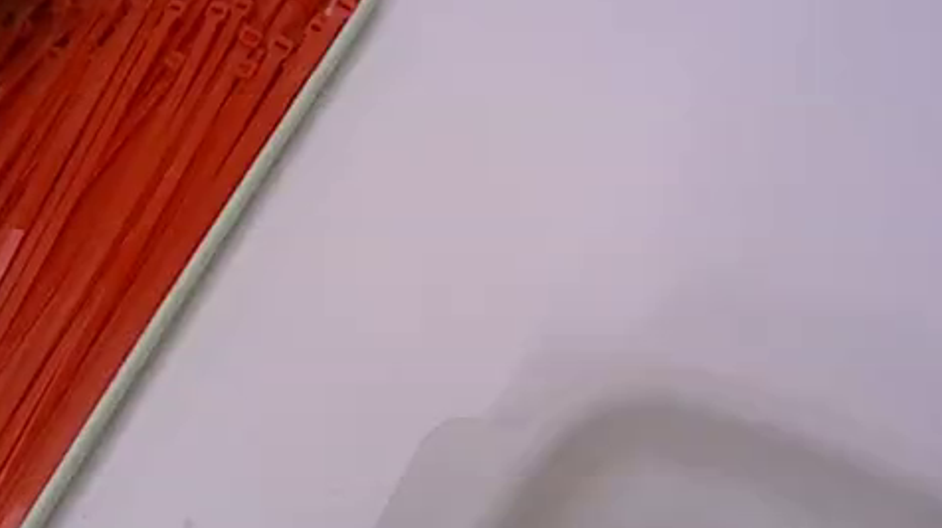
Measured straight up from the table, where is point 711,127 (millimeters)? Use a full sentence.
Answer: Relative to the table, the height of point 711,127 is 0 millimetres.
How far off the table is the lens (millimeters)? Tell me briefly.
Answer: The lens's height over the table is 265 millimetres.
